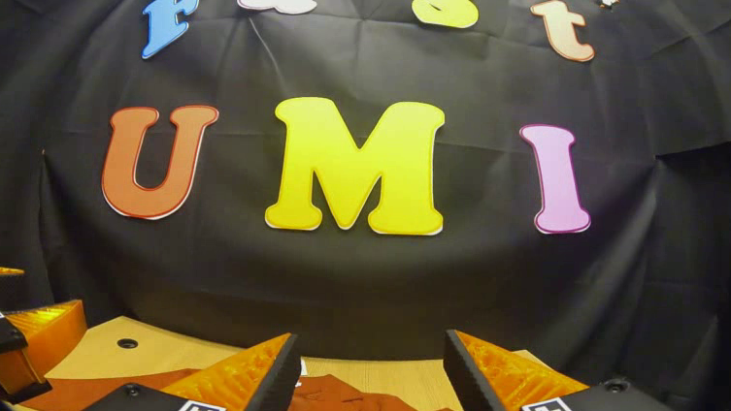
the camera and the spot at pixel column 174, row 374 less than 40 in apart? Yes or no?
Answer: yes
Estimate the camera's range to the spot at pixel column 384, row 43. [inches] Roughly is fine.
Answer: 27
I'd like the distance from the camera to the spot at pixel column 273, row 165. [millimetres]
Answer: 618
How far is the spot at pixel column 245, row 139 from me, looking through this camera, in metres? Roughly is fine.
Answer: 0.62
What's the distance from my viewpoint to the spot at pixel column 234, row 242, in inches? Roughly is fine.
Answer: 24
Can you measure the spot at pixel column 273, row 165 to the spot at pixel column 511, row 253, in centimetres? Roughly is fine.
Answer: 55
